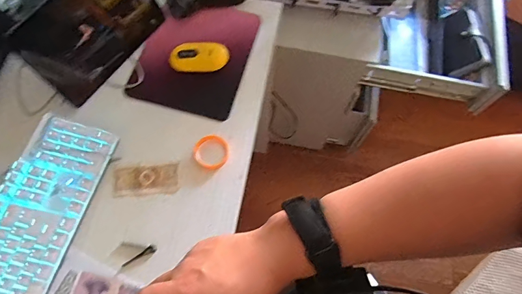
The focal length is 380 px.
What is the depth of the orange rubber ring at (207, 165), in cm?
63.4
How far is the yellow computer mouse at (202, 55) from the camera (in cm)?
68.7
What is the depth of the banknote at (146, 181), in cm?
61.7
